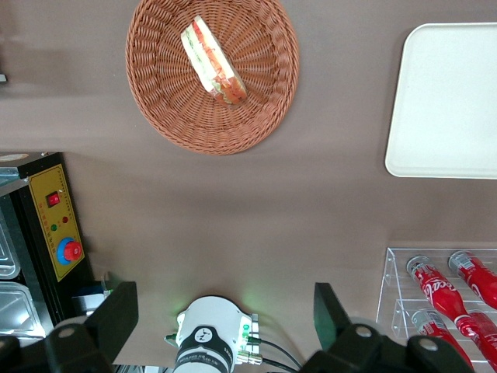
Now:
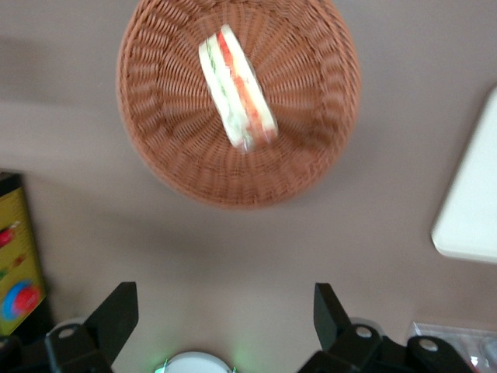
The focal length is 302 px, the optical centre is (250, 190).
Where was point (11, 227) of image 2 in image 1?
[56, 192]
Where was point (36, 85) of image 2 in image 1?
[69, 81]
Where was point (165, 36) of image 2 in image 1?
[156, 31]
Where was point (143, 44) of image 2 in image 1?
[141, 38]
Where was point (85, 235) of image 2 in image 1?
[112, 198]
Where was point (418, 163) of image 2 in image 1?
[361, 104]
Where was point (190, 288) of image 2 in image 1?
[198, 235]
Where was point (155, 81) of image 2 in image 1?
[153, 65]
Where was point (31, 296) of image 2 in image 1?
[76, 250]
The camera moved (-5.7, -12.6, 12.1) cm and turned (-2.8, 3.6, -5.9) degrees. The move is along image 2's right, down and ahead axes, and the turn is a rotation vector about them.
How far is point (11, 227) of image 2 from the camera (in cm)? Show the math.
Same point in image 1: (56, 192)
Lens distortion: small
With the camera's turn undone = (56, 192) rotated by (2.8, -3.6, 5.9) degrees = (29, 155)
Parallax in y = 155 − 227 = -72 px
Pixels from centre = 155 − 190 = -35 px
Depth = (focal length × move down − pixels from centre × move ahead) ÷ parallax = (302 × (-12.6) − (-35) × 12.1) ÷ (-72) = (-3805.2 − (-423.5)) ÷ (-72) = -3381.7 ÷ (-72) = 47.0 cm
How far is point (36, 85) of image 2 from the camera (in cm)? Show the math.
Same point in image 1: (69, 81)
Lens distortion: small
With the camera's turn undone = (69, 81) rotated by (2.8, -3.6, 5.9) degrees = (52, 39)
Parallax in y = 39 − 85 = -46 px
Pixels from centre = 39 − 190 = -151 px
Depth = (focal length × move down − pixels from centre × move ahead) ÷ parallax = (302 × (-12.6) − (-151) × 12.1) ÷ (-46) = (-3805.2 − (-1827.1)) ÷ (-46) = -1978.1 ÷ (-46) = 43.0 cm
